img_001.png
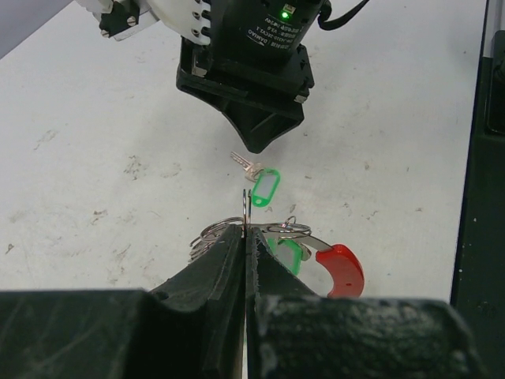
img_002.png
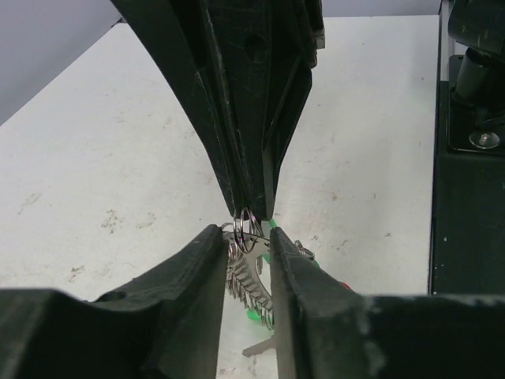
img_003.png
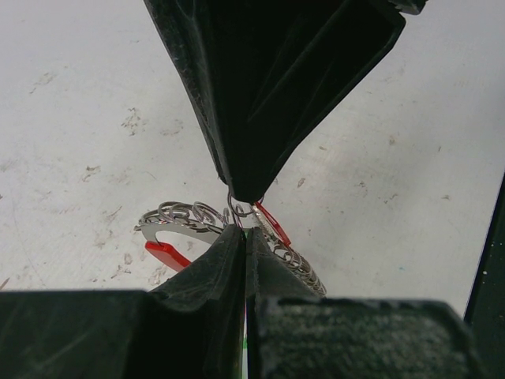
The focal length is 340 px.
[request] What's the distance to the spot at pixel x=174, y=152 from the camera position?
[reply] About 343 millimetres
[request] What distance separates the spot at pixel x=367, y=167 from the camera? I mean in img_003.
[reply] About 313 millimetres
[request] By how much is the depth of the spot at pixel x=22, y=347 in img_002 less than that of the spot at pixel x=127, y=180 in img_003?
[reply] 304 millimetres
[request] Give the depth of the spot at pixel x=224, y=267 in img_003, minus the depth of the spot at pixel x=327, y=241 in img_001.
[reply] -232 millimetres
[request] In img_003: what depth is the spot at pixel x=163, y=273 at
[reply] About 287 millimetres
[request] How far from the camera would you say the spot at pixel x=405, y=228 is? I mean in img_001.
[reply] About 326 millimetres
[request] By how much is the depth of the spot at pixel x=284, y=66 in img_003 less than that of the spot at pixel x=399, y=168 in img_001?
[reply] 263 millimetres
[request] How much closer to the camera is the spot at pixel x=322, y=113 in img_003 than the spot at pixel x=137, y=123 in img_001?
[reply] 328 millimetres
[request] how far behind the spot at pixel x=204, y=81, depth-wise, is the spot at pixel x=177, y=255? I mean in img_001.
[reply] About 100 millimetres
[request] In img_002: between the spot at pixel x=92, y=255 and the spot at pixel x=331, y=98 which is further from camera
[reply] The spot at pixel x=331, y=98
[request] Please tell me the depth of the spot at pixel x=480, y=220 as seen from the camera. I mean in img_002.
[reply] About 325 millimetres
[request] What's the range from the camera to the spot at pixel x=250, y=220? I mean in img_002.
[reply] About 161 millimetres
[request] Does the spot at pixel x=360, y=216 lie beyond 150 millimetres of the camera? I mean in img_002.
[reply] Yes
